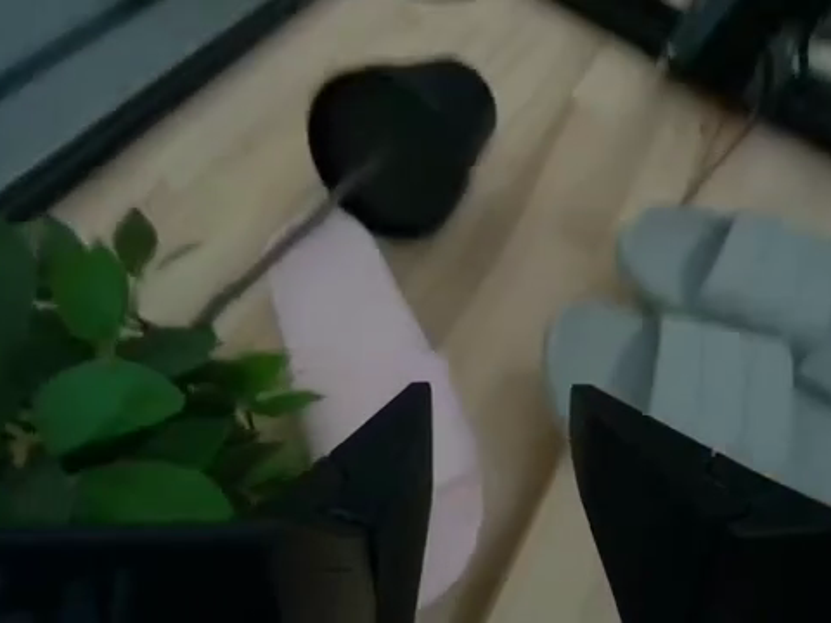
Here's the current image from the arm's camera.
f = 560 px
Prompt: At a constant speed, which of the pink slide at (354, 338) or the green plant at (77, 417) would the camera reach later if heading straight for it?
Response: the pink slide

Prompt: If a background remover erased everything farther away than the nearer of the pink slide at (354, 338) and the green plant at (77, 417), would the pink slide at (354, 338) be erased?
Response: yes

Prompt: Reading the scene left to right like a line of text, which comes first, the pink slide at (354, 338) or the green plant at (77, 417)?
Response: the green plant

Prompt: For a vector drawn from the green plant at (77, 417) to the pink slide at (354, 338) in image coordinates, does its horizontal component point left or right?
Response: right

